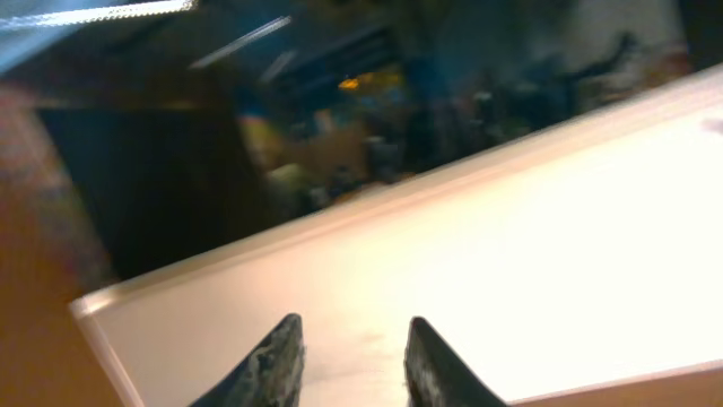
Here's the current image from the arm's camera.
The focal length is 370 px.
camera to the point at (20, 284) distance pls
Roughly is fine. 60 cm.
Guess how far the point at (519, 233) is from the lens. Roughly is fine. 53 cm.
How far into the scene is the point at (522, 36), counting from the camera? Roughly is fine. 56 cm.
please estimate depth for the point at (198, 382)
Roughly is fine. 70 cm.
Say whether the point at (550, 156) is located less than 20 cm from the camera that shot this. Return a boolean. False
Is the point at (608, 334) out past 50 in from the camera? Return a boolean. False
